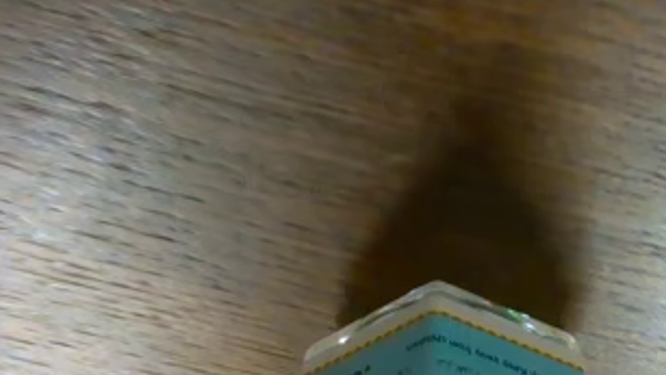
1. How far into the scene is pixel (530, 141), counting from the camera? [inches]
3.3 in
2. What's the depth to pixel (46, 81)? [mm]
93 mm
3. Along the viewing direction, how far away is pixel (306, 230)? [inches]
3.9 in
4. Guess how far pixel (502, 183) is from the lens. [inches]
3.5 in
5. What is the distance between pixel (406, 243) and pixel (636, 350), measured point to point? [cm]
3.9 cm
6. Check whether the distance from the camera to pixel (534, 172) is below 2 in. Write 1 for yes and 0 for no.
0
